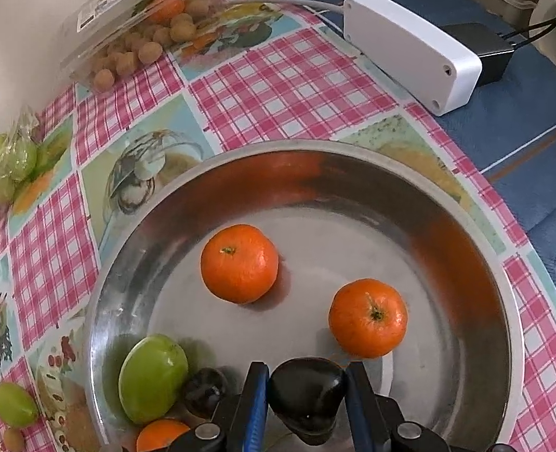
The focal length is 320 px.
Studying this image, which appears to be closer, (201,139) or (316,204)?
(316,204)

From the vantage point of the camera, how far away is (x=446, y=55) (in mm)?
156

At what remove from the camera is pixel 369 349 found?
12.8cm

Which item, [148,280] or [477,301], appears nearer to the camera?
[477,301]

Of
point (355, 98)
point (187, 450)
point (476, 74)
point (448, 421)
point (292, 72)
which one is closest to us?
point (187, 450)

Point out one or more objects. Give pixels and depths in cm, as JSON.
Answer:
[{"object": "white box", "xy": [411, 53], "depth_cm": 18.1}, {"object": "bowl", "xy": [304, 167], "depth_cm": 17.0}, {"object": "dark cherry", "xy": [307, 392], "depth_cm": 9.4}, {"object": "green fruit", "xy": [152, 378], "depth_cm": 14.0}]

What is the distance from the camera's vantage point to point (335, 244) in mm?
173

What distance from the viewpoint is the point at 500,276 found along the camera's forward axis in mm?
118

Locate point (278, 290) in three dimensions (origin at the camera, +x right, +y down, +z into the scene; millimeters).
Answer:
(0, 35, 172)

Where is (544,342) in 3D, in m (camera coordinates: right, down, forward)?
(0.152, 0.058, 0.125)

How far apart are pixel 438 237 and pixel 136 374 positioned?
170 millimetres

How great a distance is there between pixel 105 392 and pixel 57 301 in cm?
10.8

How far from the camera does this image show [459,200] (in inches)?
6.65

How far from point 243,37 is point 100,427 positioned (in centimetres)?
32.5

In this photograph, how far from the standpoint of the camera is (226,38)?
0.272m

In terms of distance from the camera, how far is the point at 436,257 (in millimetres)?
147

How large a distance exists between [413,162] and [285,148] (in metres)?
0.081

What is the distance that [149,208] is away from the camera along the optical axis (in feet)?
0.570
